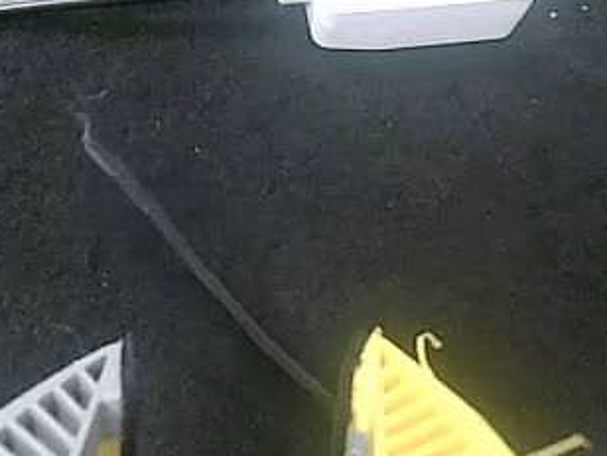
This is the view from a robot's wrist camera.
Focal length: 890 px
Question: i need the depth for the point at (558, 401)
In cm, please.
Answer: Estimated at 18.6 cm.

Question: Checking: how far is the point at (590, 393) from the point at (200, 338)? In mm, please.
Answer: That's roughly 80 mm.

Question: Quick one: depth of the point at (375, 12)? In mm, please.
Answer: Looks like 198 mm.

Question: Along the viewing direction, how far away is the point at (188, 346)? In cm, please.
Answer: The camera is 17.5 cm from the point at (188, 346).

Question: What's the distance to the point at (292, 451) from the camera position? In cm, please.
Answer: Maybe 17.2 cm.

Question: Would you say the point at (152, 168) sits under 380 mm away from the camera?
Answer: Yes

